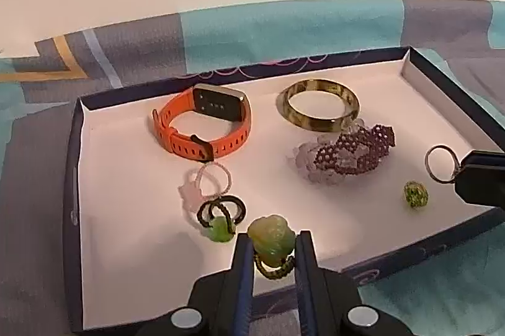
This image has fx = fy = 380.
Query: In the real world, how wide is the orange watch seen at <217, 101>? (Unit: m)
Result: 0.068 meters wide.
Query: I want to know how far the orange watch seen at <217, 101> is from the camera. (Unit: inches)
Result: 11.0 inches.
